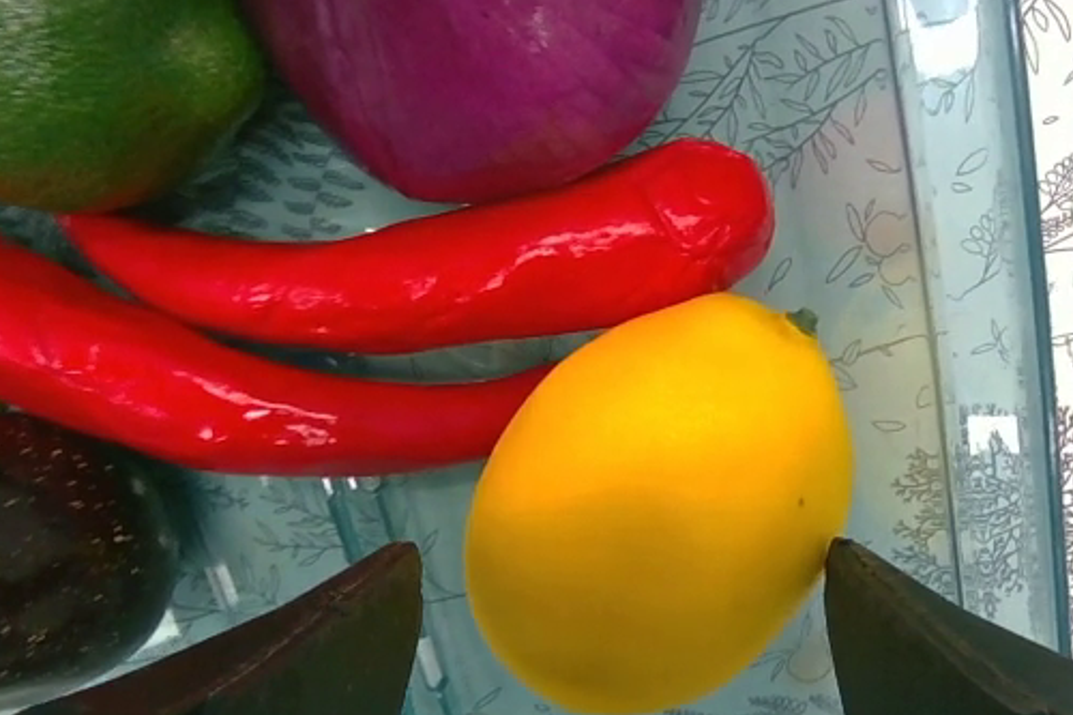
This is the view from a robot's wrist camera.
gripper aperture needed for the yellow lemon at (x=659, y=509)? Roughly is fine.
73 mm
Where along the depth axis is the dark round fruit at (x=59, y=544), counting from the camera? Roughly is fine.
159 mm
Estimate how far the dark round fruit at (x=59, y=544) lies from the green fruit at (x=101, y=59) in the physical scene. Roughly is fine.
88 mm
